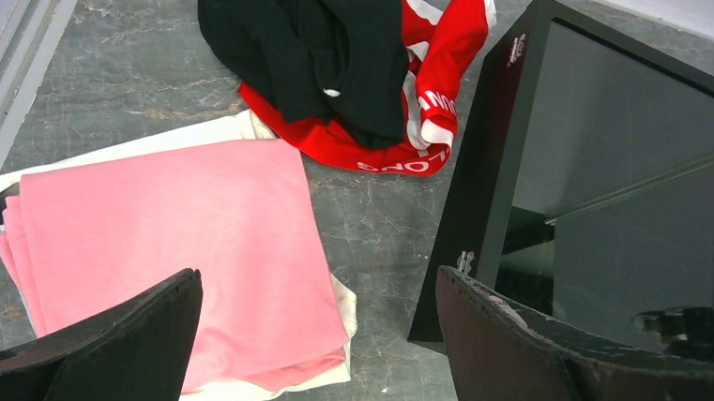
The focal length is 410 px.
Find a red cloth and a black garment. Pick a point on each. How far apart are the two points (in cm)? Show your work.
Red cloth: pixel (449, 33), depth ~ 39.0 cm
Black garment: pixel (303, 47), depth ~ 36.9 cm
Difference across the image ~ 14.3 cm
Depth difference = 39.0 - 36.9 = 2.1 cm
Distance = sqrt(difference across the image**2 + depth difference**2) = sqrt(14.3**2 + 2.1**2) = 14.5 cm
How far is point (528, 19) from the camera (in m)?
0.395
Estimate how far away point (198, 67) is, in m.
0.409
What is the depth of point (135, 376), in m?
0.095
